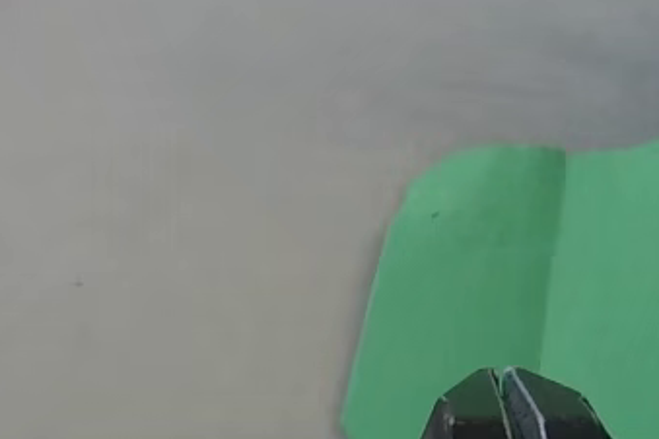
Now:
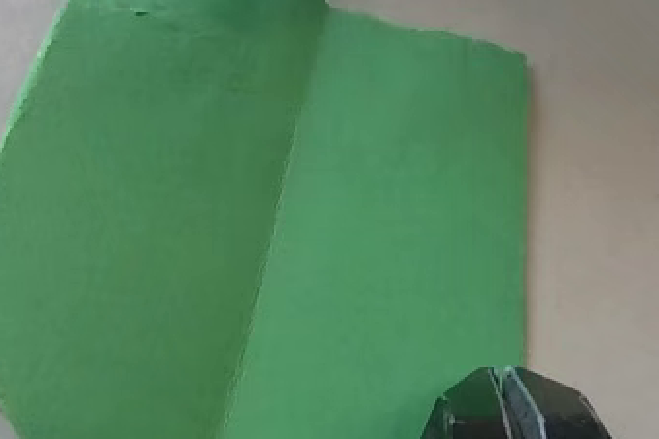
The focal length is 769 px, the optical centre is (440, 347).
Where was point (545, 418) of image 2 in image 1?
on the gripper
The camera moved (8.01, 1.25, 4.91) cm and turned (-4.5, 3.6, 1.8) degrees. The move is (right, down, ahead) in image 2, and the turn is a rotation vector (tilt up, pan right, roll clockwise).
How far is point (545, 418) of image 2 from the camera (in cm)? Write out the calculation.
Same point in image 1: it moves with the camera, so can't triangulate
Estimated depth ≈ 7.4 cm
